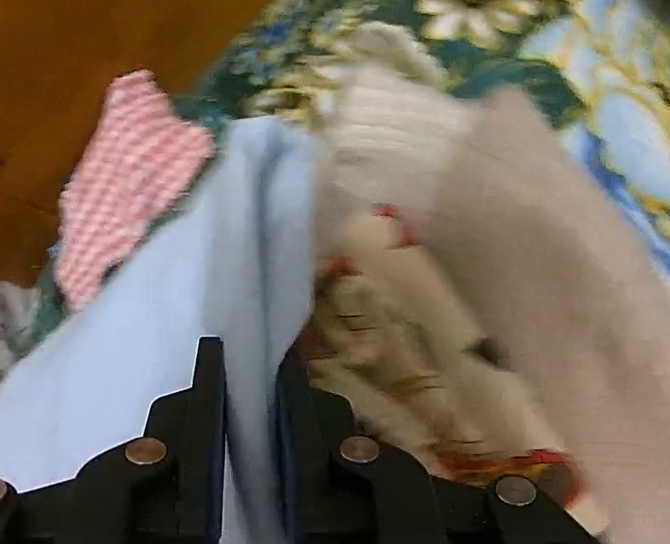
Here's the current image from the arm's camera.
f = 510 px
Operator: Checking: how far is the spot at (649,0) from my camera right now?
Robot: ~251 mm
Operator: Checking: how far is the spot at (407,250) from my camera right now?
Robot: ~164 mm
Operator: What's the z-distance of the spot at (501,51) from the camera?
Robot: ~310 mm
